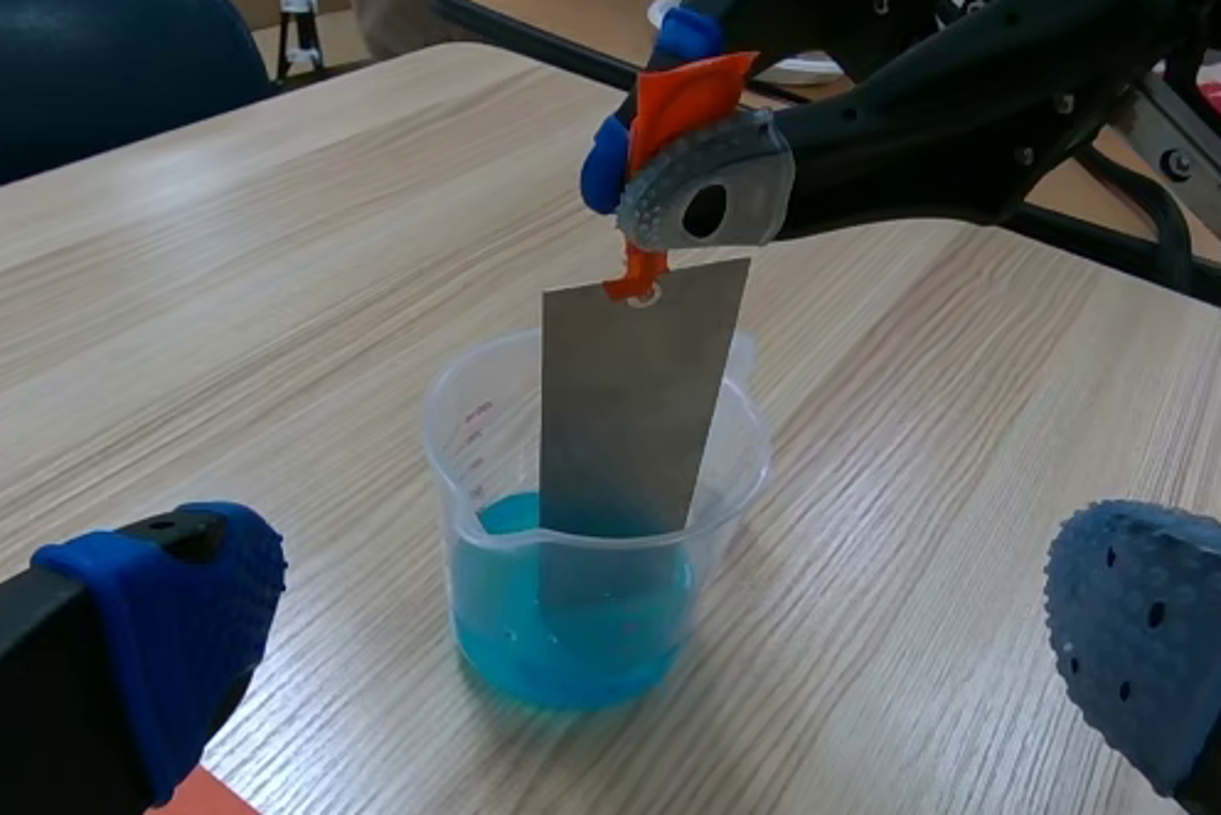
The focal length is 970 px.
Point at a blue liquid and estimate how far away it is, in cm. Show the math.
Pixel: (584, 651)
Opposite edges: (457, 624), (688, 629)
Size in the image = sqrt((688 - 457)**2 + (629 - 624)**2) = 231 px
Real size ~ 6.9 cm
Distance from the camera = focal length * real size / size in the image = 970 * 6.9 / 231 = 29.0 cm
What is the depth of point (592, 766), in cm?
28.2
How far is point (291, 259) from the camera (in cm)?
46.4
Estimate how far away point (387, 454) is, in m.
0.371
